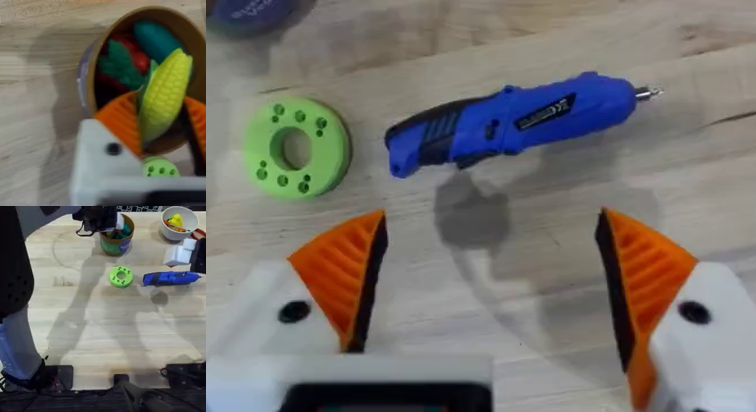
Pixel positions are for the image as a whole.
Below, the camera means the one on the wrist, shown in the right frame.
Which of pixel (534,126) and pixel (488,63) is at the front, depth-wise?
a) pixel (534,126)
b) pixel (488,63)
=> a)
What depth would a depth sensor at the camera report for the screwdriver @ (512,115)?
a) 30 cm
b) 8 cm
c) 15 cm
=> a)
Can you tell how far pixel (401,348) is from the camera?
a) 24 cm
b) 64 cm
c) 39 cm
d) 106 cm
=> c)
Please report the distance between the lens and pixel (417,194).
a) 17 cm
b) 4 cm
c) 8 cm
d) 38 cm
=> d)
